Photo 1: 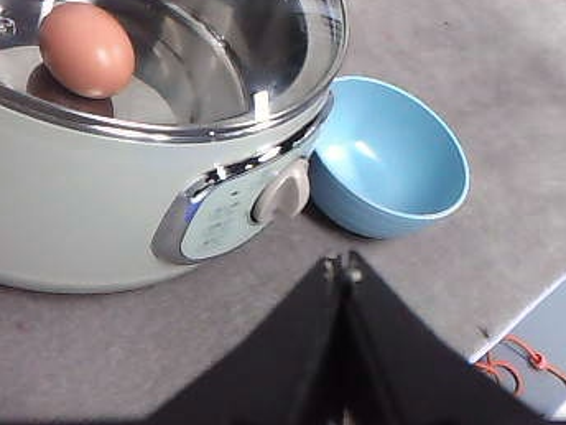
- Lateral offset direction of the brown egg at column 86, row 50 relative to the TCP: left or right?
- left
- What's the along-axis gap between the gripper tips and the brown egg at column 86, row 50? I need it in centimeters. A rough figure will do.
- about 26 cm
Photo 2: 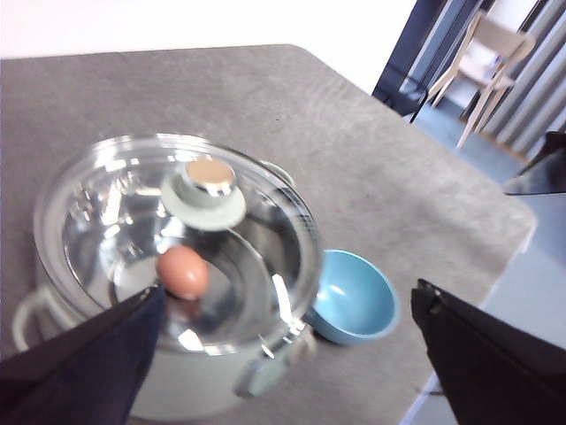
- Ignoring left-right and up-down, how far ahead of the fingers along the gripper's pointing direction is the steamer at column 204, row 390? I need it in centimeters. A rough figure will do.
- about 13 cm
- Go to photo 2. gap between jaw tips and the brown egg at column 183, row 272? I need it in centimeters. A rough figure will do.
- about 27 cm
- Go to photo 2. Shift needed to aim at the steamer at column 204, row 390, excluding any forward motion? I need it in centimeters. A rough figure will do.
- left: 6 cm, down: 16 cm
